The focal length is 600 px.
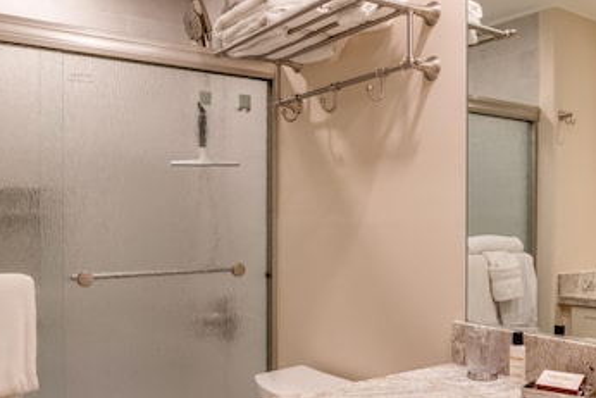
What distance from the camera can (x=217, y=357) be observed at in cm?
219

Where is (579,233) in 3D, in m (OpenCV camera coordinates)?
(0.62, 0.08, 1.29)

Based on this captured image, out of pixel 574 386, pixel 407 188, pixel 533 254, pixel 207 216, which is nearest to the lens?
pixel 574 386

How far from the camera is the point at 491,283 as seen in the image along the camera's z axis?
1464 millimetres

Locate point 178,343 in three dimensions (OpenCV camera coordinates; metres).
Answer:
(-0.42, 0.51, 2.12)

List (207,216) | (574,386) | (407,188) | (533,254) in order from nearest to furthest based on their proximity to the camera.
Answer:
(574,386) → (533,254) → (407,188) → (207,216)

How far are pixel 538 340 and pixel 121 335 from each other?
1350 mm

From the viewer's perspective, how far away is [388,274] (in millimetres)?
1720

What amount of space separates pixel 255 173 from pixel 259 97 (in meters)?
0.28

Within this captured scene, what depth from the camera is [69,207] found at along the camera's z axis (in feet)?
6.35

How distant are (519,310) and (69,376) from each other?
54.9 inches

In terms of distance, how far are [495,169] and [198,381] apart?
131 centimetres

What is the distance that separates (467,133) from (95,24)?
6.35 feet

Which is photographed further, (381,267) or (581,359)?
(381,267)

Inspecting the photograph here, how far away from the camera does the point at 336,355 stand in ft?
6.32

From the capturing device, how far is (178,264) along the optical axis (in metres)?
2.12

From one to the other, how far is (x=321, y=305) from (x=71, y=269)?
813mm

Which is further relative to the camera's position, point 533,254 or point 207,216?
point 207,216

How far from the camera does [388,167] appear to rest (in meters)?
1.72

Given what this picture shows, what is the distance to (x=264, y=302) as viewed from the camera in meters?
2.26

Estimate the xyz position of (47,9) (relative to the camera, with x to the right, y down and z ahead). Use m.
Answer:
(-1.06, -0.80, 2.65)

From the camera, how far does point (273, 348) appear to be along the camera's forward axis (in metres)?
2.26

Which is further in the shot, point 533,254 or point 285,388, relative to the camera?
point 285,388
